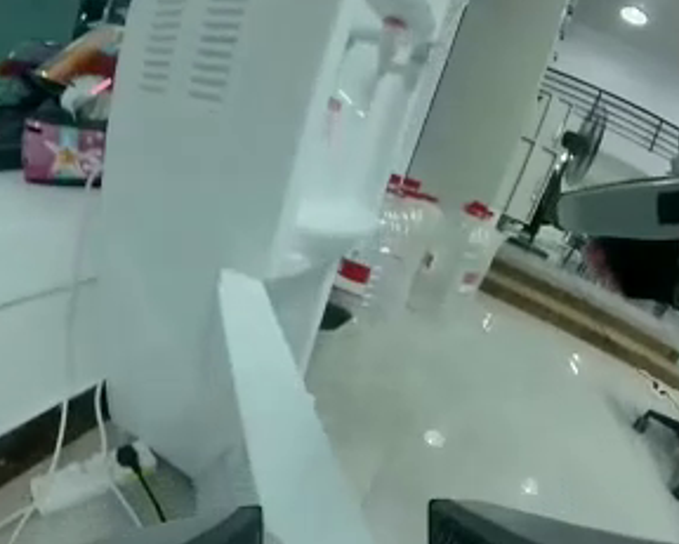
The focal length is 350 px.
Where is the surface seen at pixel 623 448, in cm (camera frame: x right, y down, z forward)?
(100.0, 57.2, 94.2)

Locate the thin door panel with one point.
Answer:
[286, 448]

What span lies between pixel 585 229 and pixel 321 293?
1.517 feet

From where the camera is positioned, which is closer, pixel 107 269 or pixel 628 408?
pixel 107 269

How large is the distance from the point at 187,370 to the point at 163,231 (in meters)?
0.169

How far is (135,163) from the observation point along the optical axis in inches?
13.54

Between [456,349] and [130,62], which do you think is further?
[456,349]

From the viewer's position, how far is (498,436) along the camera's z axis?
2.778 feet

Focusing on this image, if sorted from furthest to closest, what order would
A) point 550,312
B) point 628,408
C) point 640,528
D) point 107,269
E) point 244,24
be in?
1. point 550,312
2. point 628,408
3. point 640,528
4. point 107,269
5. point 244,24

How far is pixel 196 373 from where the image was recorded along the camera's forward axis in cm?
39.6

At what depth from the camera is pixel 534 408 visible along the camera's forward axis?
103.6cm

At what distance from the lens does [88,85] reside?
0.449 m

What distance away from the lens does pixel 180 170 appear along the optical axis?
33.2 cm

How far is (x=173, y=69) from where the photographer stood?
30.7 cm

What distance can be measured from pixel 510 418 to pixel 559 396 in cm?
39.4

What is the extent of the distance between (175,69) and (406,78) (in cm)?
30.8

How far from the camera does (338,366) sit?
0.956 meters

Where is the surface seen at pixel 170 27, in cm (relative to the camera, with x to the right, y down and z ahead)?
(-15.5, -23.7, 29.6)
